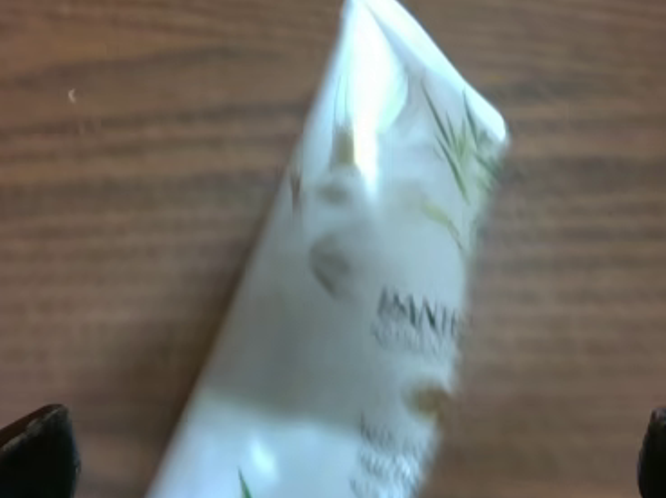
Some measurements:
Input: What's the left-right, up-down, front-back correction to get the jaws on the pale white packet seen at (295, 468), in mm? A rough figure will do.
Output: Left: 16 mm, down: 54 mm and forward: 44 mm
